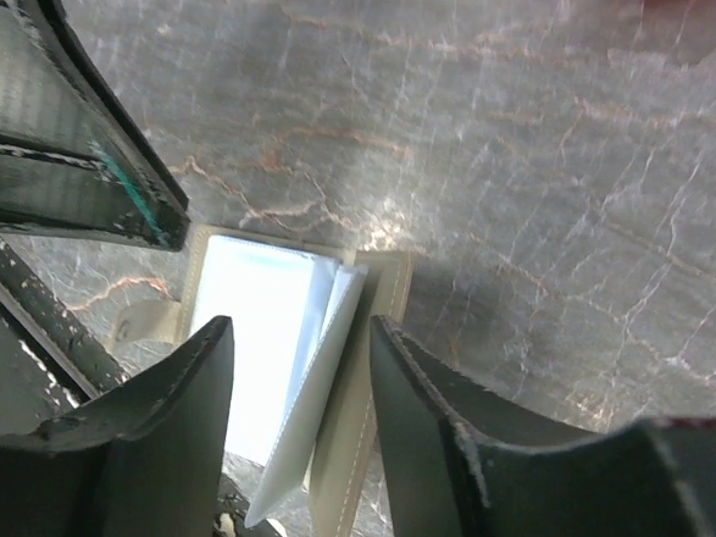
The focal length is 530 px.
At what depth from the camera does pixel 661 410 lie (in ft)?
0.65

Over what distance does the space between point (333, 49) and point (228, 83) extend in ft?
0.19

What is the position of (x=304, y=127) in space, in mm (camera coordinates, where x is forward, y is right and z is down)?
(251, -26, -67)

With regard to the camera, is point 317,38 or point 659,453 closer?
point 659,453

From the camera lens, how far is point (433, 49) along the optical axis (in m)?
0.23

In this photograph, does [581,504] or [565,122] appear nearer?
[581,504]

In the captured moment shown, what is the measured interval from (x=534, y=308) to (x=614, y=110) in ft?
0.27

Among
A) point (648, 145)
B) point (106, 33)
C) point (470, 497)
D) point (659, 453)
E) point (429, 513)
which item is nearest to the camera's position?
point (659, 453)

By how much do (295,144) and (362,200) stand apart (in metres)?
0.04

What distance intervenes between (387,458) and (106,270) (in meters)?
0.22

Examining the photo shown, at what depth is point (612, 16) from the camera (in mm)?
215

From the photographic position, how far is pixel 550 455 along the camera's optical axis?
4.4cm

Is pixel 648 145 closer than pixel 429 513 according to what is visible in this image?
No

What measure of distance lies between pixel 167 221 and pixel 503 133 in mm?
140

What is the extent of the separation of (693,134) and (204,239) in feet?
0.69

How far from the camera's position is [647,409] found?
0.20 m

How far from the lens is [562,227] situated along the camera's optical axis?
0.21m

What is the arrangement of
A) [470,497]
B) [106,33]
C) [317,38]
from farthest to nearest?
[106,33] → [317,38] → [470,497]

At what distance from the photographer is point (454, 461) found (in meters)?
0.07

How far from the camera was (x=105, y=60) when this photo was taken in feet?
0.96

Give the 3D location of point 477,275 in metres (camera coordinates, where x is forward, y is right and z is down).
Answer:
(0.222, 0.048, 0.003)

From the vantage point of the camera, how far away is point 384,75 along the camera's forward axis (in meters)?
0.24

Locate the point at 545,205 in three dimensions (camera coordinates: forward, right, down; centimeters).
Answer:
(21.7, 7.4, -2.5)
